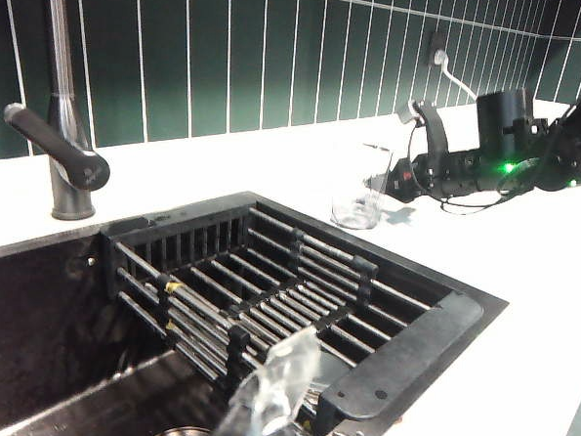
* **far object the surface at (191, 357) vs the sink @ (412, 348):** the surface at (191, 357)
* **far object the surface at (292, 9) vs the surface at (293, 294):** the surface at (292, 9)
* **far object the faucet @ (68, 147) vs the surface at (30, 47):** the surface at (30, 47)
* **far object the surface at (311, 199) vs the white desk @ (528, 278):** the surface at (311, 199)
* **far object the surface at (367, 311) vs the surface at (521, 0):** the surface at (521, 0)
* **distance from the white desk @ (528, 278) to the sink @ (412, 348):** 22.9 centimeters
